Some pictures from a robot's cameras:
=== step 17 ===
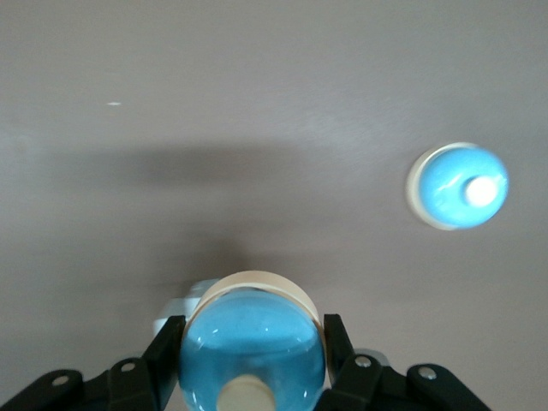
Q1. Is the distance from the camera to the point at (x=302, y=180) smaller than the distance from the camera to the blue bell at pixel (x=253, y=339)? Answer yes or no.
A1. no

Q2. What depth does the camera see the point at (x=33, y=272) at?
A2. 26.4 centimeters from the camera.

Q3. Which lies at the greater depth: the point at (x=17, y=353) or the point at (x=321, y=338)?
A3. The point at (x=17, y=353) sits farther back.

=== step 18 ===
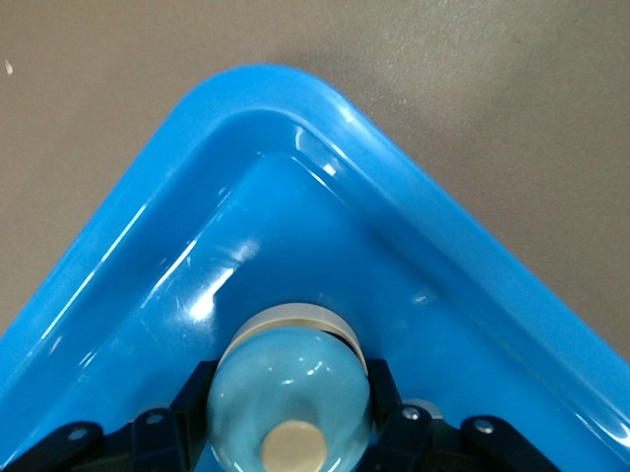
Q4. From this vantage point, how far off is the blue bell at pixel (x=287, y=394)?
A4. It's 11.6 centimeters away.

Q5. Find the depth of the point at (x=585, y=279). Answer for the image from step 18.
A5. Approximately 14.3 centimeters.

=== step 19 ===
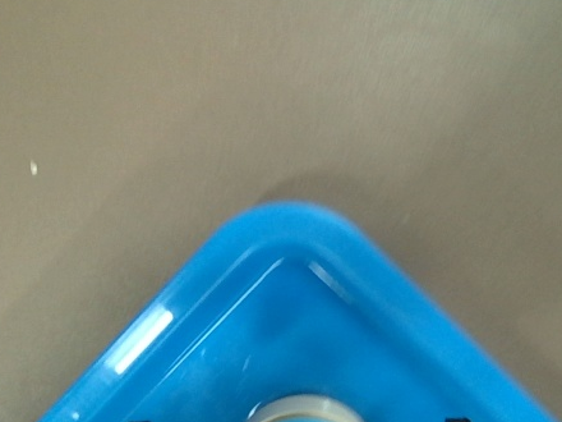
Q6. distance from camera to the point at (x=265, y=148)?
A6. Roughly 20.2 centimeters from the viewpoint.

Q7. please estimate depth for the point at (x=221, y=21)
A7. I'd say 20.1 centimeters.

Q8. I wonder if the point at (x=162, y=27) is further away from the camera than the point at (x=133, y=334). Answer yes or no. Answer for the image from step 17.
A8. no

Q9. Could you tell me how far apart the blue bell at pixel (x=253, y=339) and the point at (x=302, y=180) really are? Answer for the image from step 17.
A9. My estimate is 15.5 centimeters.

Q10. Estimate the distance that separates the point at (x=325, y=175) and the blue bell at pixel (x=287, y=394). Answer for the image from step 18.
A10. Best guess: 7.3 centimeters.

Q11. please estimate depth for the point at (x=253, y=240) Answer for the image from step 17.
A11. Estimated at 26.2 centimeters.

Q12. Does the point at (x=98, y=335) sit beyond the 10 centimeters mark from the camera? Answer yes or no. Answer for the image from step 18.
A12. yes

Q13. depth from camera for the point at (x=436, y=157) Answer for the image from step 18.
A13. About 14.0 centimeters.

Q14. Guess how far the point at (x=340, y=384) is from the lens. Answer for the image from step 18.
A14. About 12.2 centimeters from the camera.

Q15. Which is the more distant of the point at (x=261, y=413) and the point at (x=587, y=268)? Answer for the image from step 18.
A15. The farther one is the point at (x=587, y=268).

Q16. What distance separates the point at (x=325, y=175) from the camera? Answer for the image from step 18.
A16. Estimated at 13.4 centimeters.

